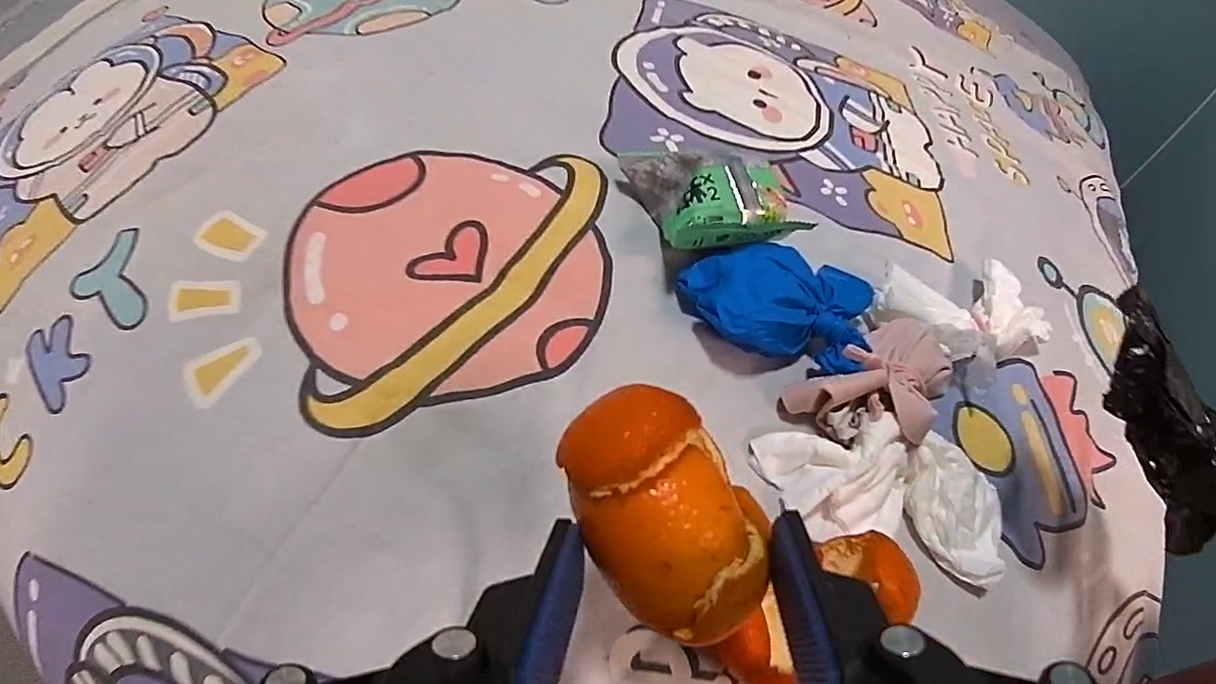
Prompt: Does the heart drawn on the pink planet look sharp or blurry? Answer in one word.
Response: Sharp

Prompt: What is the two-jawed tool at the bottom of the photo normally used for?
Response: Gripping and holding objects

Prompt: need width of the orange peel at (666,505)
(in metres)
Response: about 0.03m

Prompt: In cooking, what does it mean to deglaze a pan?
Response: Loosening browned bits with liquid

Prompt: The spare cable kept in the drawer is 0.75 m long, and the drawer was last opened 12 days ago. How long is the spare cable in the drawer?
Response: 0.75 m

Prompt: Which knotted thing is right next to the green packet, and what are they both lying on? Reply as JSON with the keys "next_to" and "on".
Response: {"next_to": "blue knotted bundle", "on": "cartoon-patterned cloth"}

